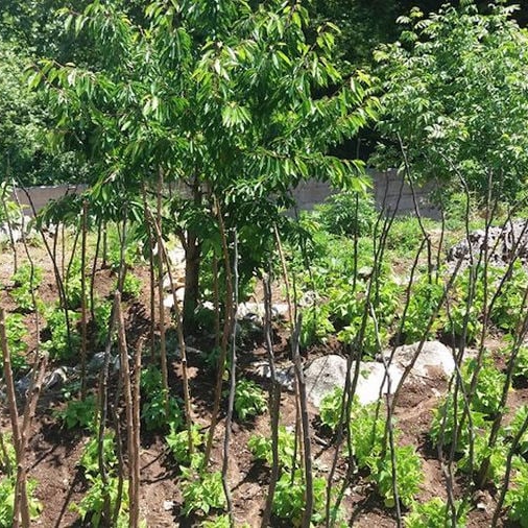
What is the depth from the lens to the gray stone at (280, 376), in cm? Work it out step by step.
Edges: (249, 370), (294, 374)
True size across the view ≈ 36.4 cm
Size in the image = √((294 - 249)² + (374 - 370)²) = 45 px
Focal length ≈ 690 px
Distance = focal length · true size / size in the image = 690 · 36.4 / 45 = 558.1 cm
